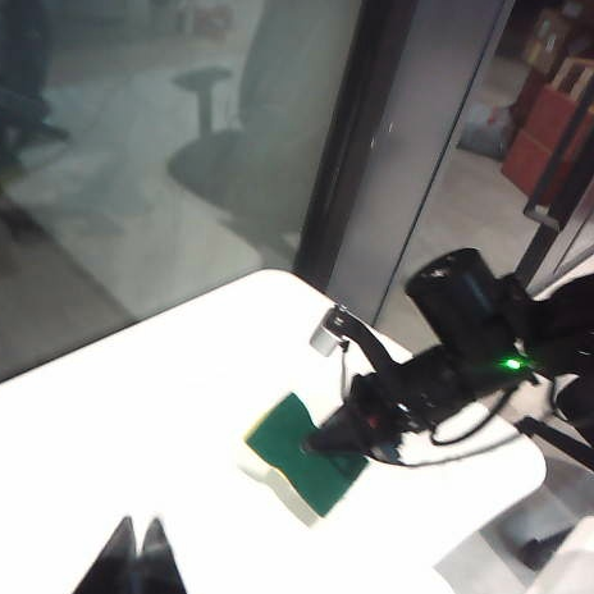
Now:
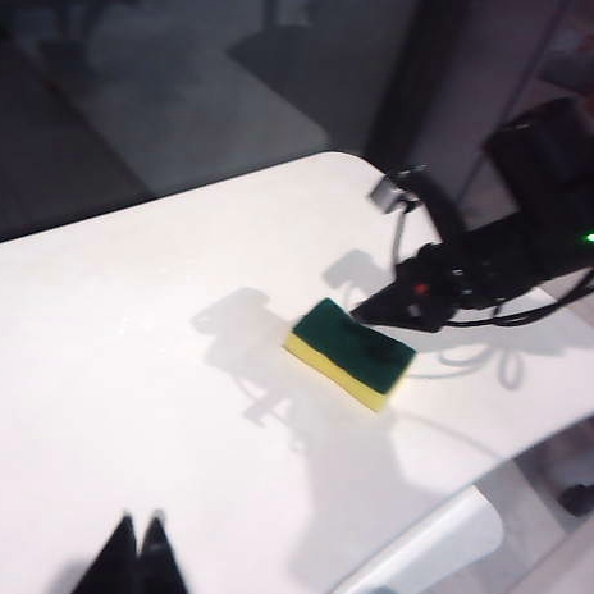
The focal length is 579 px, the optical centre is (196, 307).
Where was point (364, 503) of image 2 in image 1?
out of view
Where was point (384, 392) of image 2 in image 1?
[332, 505]
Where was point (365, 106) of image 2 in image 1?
[295, 222]
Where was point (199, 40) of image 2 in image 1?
[142, 197]
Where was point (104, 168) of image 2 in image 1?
[65, 310]
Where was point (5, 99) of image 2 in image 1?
out of view
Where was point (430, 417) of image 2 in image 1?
[375, 523]
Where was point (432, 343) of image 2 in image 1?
hidden
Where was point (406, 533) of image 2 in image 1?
out of view
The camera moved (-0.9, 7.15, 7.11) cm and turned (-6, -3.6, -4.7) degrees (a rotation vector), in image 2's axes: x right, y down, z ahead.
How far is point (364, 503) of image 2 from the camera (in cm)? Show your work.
Same point in image 1: out of view, so can't triangulate
Estimated depth ≈ 45.9 cm
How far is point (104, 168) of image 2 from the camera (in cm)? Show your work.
Same point in image 1: (65, 310)
Lens distortion: small
With the camera's turn undone = (65, 310) rotated by (6, 3.6, 4.7) degrees = (105, 240)
Parallax in y = 240 - 168 = 72 px
Pixels from centre = 240 - 307 = -67 px
Depth = (focal length * move down - pixels from centre * move ahead) / parallax = (579 * 7.15 - (-67) * 7.11) / 72 = (4139.85 - (-476.37)) / 72 = 4616.22 / 72 = 64.1 cm
